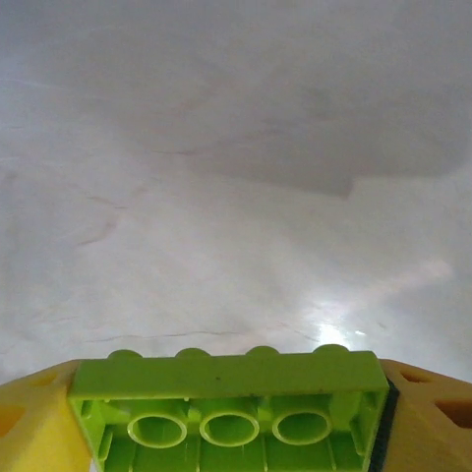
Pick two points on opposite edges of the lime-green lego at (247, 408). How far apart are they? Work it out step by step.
True size ~ 6.1 cm
Edge pixels: (72, 408), (382, 408)
Apparent size = 382 - 72 = 310 px
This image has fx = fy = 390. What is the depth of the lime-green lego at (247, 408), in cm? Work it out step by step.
Distance from the camera = focal length * true size / apparent size = 390 * 6.1 / 310 = 7.7 cm
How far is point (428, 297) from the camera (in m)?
0.149
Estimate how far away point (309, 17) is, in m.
0.129
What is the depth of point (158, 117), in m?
0.154
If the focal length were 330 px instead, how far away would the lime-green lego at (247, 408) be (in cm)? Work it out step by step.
Distance from the camera = focal length * true size / apparent size = 330 * 6.1 / 310 = 6.5 cm
